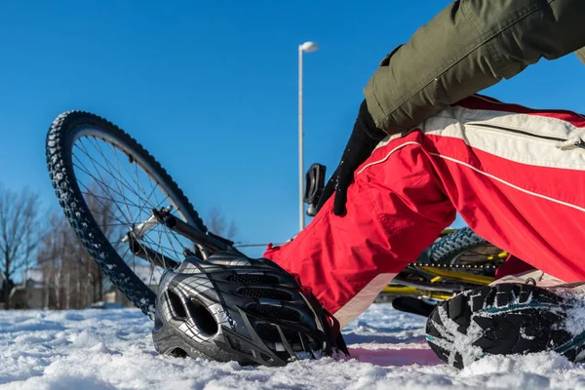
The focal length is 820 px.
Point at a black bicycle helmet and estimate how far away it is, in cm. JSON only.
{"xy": [240, 313], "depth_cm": 128.8}
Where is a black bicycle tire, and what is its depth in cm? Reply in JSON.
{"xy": [83, 211], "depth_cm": 185.1}
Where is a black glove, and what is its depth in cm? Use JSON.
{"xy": [352, 159], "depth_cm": 139.1}
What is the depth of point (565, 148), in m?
1.185
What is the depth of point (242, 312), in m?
1.289
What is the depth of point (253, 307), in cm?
129.9
